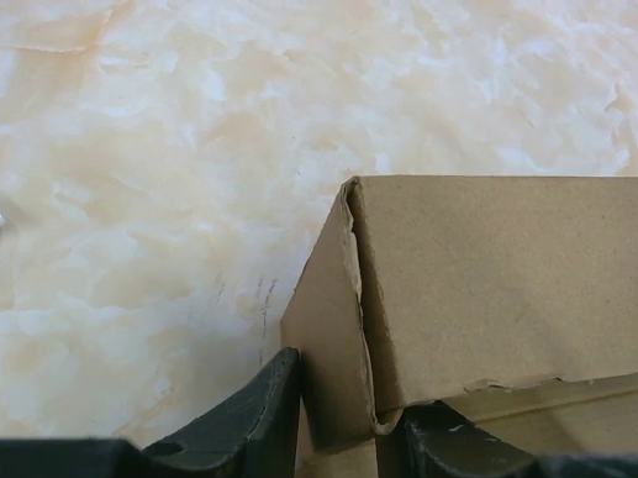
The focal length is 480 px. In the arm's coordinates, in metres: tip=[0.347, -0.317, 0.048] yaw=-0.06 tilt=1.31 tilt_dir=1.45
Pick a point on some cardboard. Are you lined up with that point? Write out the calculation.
Cardboard: at (447, 287)
Spot straight below the gripper: (335, 359)
Error right in the image ≈ 0.010 m
Error up in the image ≈ -0.001 m
Image right, in the arm's axes = (cos(yaw), sin(yaw)) = (cos(-0.06), sin(-0.06)) = (0.998, -0.060)
Image up, in the arm's axes = (-sin(yaw), cos(yaw)) = (0.060, 0.998)
Move = error right * image right + error up * image up = 0.010 * (0.998, -0.060) + (-0.001) * (0.060, 0.998) = (0.010, -0.002) m
Target = tip + move = (0.347, -0.317) + (0.010, -0.002) = (0.357, -0.319) m
Distance to move = sqrt(0.010^2 + (-0.002)^2) = 0.010 m
Lined up (within 0.02 m)? 0.010 < 0.02, so yes
